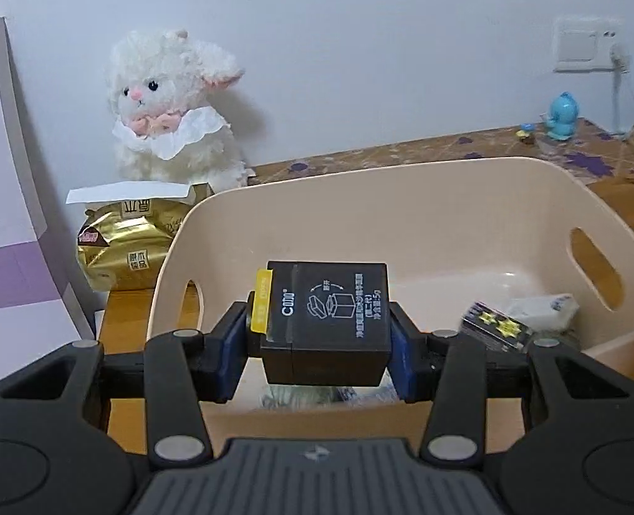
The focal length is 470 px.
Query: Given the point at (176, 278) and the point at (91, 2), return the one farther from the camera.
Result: The point at (91, 2)
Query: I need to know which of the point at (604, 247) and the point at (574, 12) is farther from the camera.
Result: The point at (574, 12)
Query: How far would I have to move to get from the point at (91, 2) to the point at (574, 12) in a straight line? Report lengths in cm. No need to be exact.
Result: About 71 cm
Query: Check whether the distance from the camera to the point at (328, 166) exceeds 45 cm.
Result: Yes
